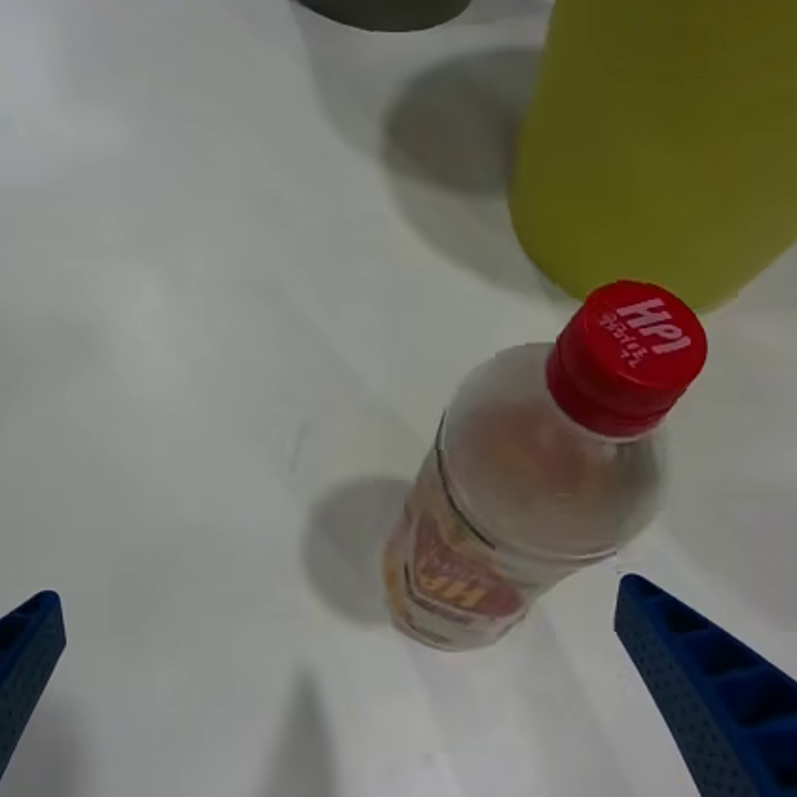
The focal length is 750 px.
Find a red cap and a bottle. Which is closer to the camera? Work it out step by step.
Red cap: at (623, 357), depth ≈ 16.1 cm
Bottle: at (528, 471), depth ≈ 19.4 cm
Compare the depths: 16.1 < 19.4
Closer to the camera: red cap
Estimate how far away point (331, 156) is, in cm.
47.8
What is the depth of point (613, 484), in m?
0.191
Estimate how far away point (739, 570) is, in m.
0.362
